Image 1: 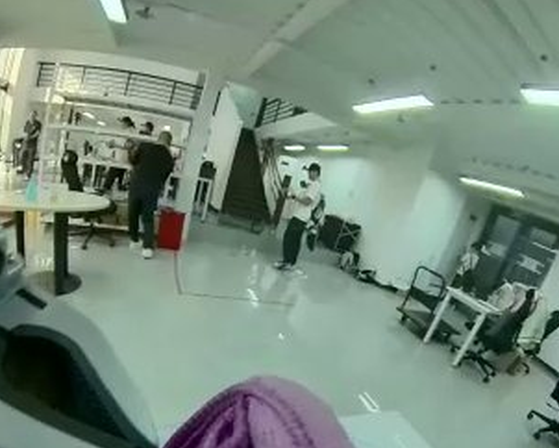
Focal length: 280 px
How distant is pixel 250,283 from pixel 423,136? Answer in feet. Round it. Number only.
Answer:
13
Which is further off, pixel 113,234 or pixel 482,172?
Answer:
pixel 482,172
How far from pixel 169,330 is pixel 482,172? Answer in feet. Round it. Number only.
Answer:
18
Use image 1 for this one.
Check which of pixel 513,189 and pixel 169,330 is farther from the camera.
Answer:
pixel 513,189
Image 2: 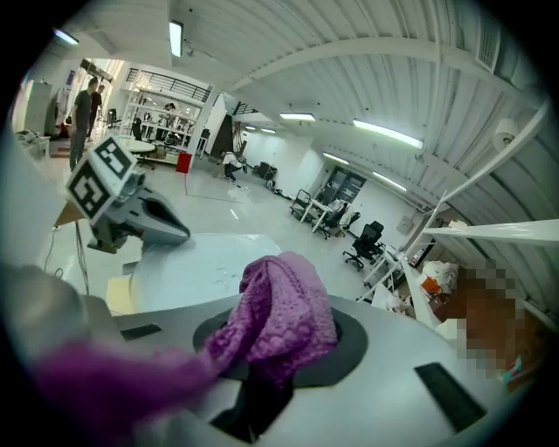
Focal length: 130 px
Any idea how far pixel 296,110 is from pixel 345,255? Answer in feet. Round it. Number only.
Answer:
14
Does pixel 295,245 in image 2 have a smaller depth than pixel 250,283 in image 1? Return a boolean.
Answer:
True
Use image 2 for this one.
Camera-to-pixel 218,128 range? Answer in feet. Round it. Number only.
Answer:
15
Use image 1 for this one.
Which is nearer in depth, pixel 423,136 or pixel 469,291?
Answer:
pixel 469,291
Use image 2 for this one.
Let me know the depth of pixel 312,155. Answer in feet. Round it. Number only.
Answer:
16
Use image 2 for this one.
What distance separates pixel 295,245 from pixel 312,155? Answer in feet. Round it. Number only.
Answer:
14
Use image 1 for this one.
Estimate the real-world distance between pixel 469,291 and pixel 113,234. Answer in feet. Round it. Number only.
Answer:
16
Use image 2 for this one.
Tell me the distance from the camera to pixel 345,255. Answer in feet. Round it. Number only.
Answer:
11
